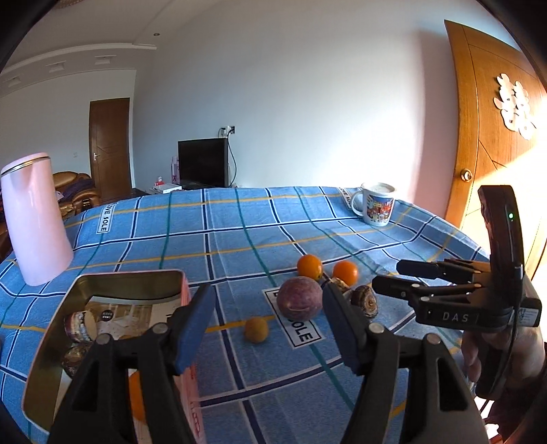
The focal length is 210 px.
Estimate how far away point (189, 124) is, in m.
2.004
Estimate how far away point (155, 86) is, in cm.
230.1
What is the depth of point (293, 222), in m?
0.468
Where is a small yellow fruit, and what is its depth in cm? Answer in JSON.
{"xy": [255, 329], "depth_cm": 18.0}
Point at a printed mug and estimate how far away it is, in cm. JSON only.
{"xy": [375, 203], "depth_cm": 46.0}
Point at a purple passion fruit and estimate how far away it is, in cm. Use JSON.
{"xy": [299, 297], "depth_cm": 19.5}
